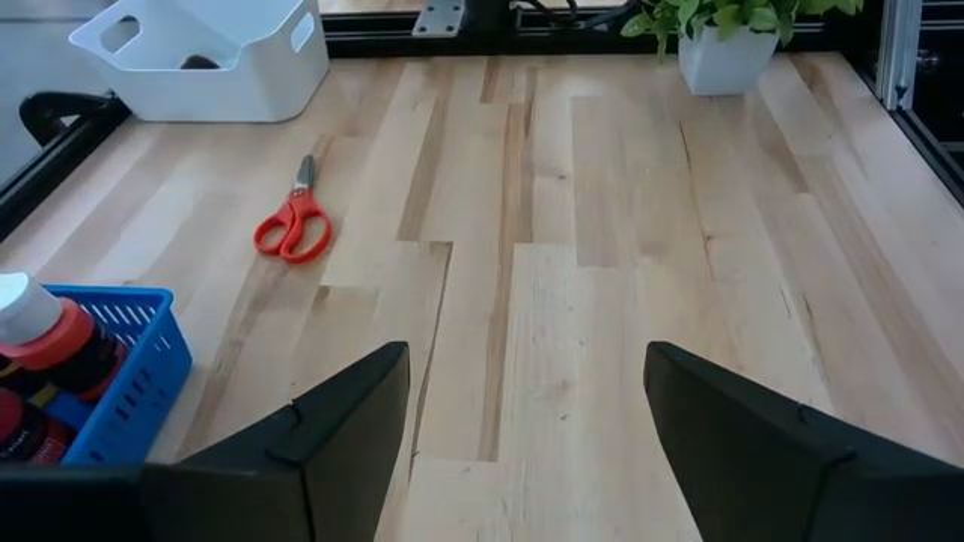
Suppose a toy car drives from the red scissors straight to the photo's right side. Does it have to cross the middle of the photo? yes
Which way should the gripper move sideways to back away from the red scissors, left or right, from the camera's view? right
